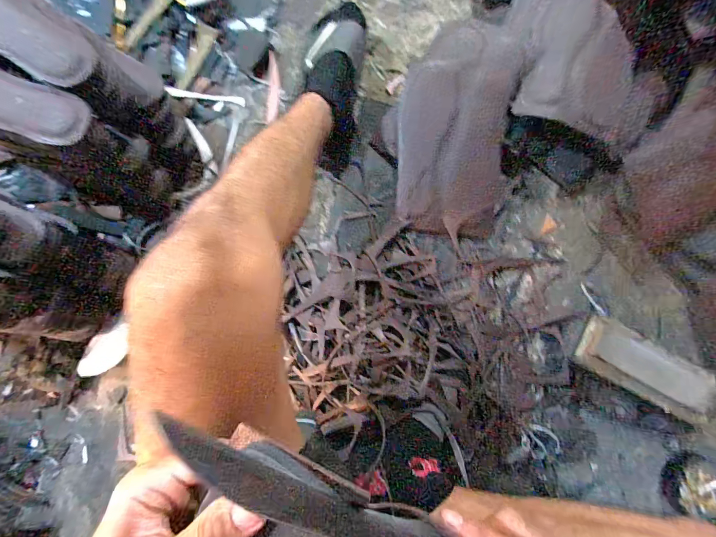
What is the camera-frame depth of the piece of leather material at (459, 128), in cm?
57.9
